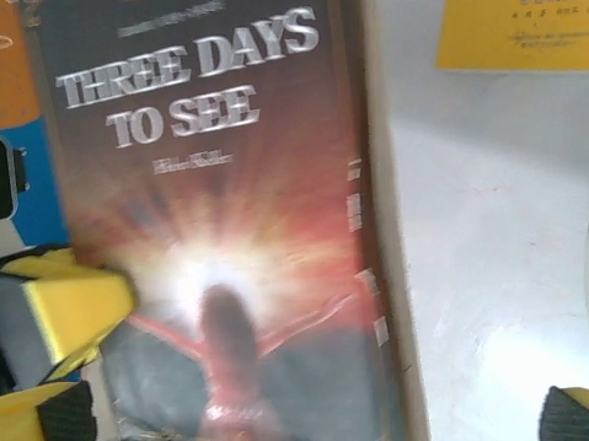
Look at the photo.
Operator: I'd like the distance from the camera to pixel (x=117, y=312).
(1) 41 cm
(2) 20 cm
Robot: 2
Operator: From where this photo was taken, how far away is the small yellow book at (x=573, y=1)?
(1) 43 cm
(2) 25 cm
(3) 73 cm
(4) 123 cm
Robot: 2
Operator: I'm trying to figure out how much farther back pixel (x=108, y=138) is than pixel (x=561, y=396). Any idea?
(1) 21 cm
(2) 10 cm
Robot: 2
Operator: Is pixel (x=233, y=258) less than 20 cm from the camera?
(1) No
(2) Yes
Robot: 2
